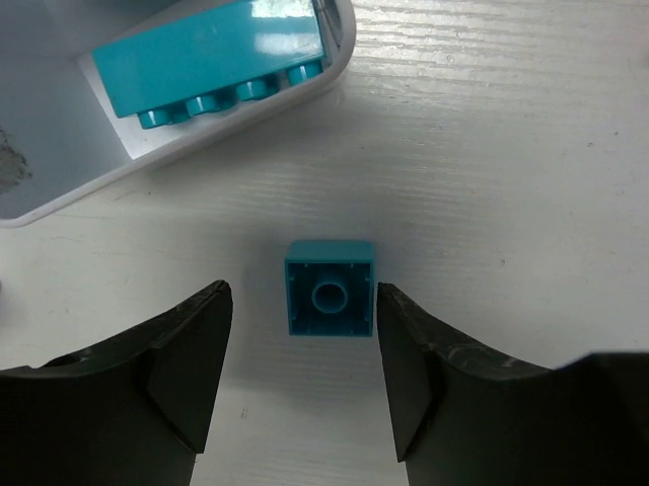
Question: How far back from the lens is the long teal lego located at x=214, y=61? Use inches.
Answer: 4.1 inches.

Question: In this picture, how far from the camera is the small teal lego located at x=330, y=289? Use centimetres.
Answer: 15.0 centimetres.

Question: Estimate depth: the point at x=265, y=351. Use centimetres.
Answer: 18.2 centimetres.

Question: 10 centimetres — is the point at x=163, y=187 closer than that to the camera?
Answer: No.

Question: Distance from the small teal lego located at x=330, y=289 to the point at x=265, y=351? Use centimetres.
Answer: 5.4 centimetres.

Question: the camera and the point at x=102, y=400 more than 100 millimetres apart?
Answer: No.

